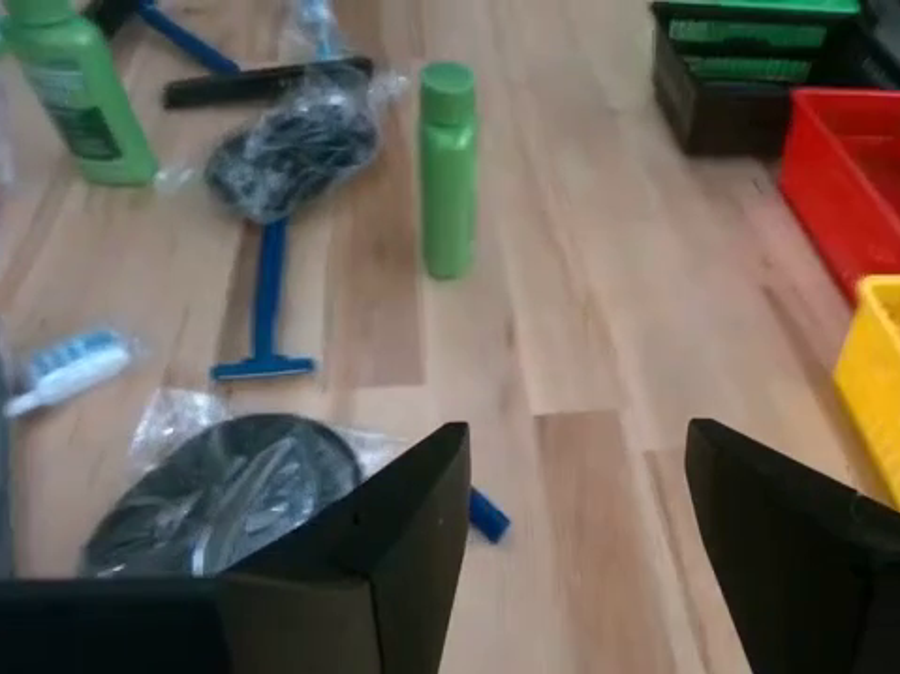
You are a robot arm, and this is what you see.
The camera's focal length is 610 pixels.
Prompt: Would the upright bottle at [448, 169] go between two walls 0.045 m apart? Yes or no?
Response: yes

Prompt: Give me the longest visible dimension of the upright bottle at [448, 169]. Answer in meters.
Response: approximately 0.099 m

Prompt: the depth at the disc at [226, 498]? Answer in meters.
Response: approximately 0.205 m

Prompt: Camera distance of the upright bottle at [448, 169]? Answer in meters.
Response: approximately 0.254 m

